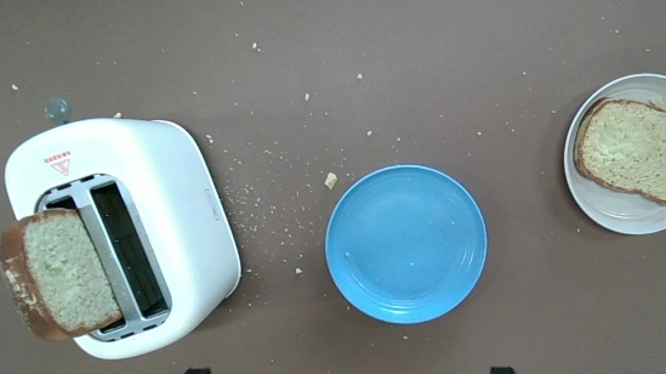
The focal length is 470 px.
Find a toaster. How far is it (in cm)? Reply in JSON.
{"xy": [137, 181], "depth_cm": 41.7}
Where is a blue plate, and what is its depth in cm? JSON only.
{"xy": [407, 230], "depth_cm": 58.9}
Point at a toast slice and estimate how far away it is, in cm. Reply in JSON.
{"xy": [51, 264], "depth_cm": 36.8}
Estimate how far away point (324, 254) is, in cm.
59.4
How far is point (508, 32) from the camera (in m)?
0.572
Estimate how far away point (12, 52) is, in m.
0.548
